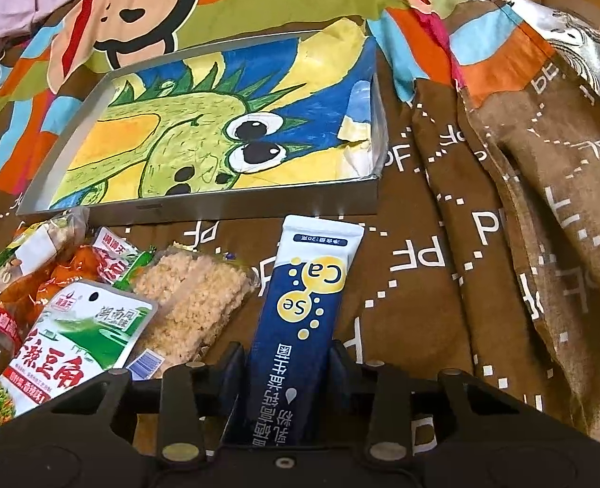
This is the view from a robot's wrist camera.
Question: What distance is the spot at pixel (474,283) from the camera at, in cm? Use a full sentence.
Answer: Measured from the camera, the spot at pixel (474,283) is 15.7 centimeters away.

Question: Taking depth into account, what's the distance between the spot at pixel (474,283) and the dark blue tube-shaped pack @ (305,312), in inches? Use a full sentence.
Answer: From the spot at pixel (474,283) to the dark blue tube-shaped pack @ (305,312) it is 3.3 inches.

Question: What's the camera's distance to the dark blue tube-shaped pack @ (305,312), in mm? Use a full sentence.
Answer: Measured from the camera, the dark blue tube-shaped pack @ (305,312) is 146 millimeters away.

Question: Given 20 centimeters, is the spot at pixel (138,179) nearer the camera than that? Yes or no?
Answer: no

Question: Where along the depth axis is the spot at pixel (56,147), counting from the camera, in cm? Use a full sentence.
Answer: The spot at pixel (56,147) sits 33.4 centimeters from the camera.

